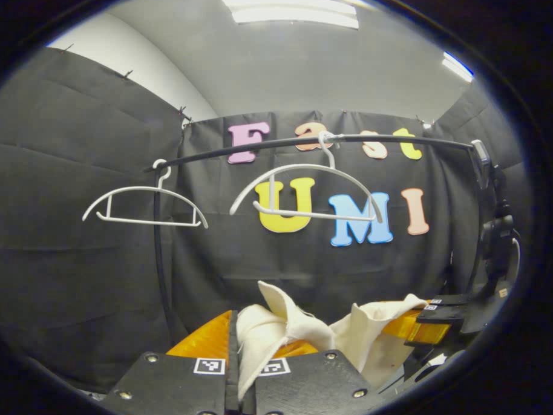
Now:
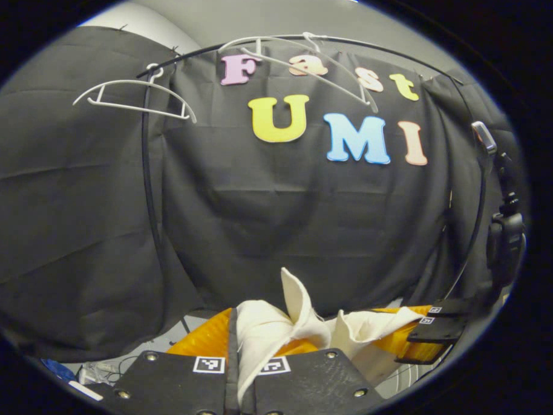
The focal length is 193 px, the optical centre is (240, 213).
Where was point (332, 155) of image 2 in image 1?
[336, 241]
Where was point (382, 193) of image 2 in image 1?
[384, 270]
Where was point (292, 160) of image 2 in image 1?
[297, 250]
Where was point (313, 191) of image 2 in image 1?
[317, 277]
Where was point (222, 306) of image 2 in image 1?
hidden
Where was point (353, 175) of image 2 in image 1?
[356, 258]
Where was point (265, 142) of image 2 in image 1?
[271, 232]
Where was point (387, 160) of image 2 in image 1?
[389, 237]
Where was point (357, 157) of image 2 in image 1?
[360, 240]
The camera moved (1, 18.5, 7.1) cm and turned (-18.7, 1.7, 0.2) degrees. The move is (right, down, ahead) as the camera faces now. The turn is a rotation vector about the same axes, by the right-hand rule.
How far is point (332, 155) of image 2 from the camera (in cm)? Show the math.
Match in image 1: (336, 241)
Lens distortion: too large to triangulate
Depth ≈ 83.8 cm
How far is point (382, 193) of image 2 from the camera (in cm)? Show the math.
Match in image 1: (384, 270)
Lens distortion: too large to triangulate
Depth ≈ 76.1 cm
